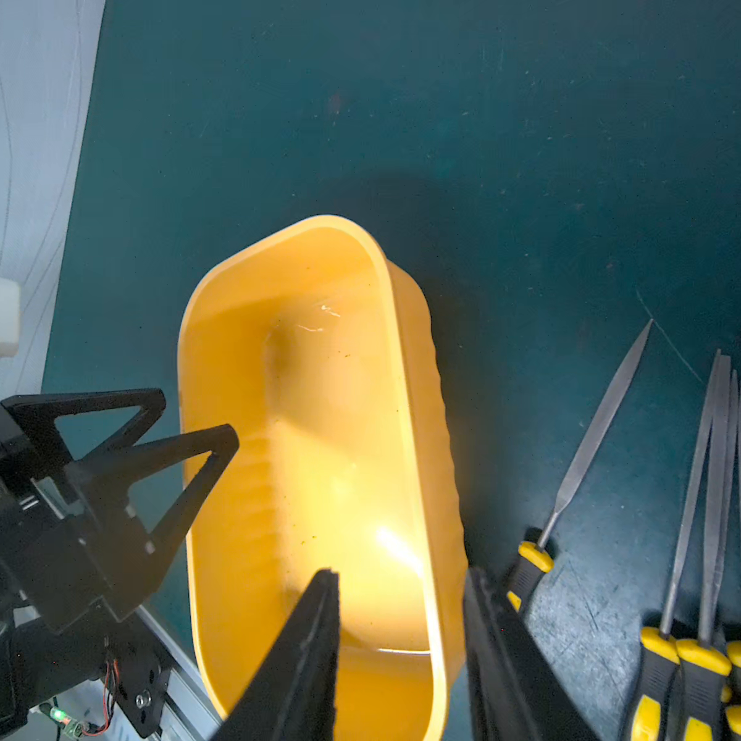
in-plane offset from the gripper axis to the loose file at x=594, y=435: right: 10.2 cm, down: 2.9 cm
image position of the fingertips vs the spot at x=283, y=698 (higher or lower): higher
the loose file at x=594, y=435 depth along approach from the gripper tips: 10.3 cm
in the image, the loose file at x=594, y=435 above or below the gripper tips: above
